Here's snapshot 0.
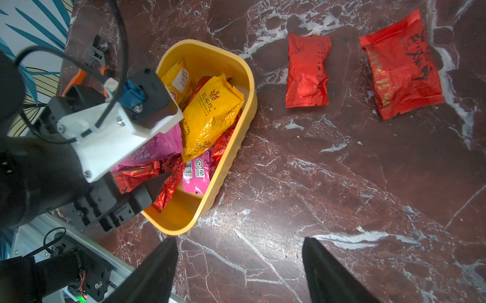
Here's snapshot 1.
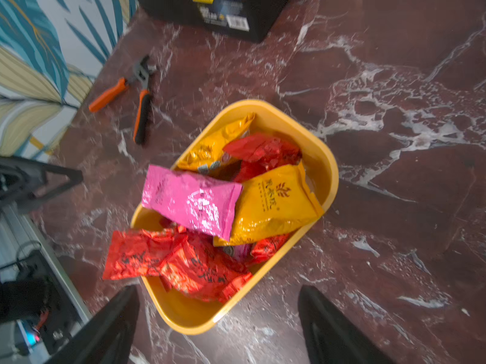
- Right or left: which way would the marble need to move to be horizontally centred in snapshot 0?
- left
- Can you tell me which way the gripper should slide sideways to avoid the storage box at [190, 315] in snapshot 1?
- right
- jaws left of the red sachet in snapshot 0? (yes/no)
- no
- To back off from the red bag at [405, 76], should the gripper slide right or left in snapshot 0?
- left
